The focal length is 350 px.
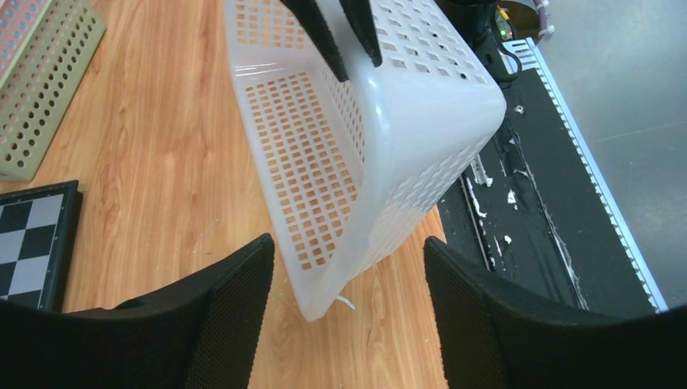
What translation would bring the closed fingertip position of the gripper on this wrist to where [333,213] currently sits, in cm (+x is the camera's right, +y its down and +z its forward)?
(-1.2, -0.6, 13.3)

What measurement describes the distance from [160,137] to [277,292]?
0.255 meters

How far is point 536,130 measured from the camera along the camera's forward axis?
371 mm

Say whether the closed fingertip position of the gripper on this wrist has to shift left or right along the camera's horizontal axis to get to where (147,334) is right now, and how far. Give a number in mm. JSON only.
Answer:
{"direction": "left", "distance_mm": 33}

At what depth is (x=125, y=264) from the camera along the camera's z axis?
36.9 cm

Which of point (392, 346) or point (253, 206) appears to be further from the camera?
point (253, 206)

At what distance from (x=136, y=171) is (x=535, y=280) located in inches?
17.72

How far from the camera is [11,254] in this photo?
0.367 m

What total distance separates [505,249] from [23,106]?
567mm

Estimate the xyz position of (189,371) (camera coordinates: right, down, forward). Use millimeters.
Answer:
(-33, 36, 72)

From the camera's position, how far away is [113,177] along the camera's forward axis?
1.370 feet

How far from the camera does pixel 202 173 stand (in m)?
0.404

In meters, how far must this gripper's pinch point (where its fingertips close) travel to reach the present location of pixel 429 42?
0.104

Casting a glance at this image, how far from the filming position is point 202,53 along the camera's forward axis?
0.485 metres

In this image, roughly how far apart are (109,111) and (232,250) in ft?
0.923

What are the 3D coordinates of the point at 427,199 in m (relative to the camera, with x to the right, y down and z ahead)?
(0.044, 0.001, 0.199)

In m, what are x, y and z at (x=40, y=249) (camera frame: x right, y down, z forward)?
(-0.328, 0.054, 0.366)

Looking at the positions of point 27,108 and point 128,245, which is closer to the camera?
point 128,245

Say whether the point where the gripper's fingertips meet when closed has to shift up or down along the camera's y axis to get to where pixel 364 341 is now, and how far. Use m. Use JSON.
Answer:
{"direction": "down", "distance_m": 0.109}

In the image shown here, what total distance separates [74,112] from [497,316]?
1.913ft

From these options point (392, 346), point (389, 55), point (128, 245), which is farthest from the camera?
point (128, 245)

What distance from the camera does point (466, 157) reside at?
0.187m

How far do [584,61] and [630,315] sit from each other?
281mm

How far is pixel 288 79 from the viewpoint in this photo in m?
0.340

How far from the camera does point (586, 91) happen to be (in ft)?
1.256

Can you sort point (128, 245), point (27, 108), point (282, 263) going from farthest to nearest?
point (27, 108)
point (128, 245)
point (282, 263)

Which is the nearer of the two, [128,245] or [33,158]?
[128,245]
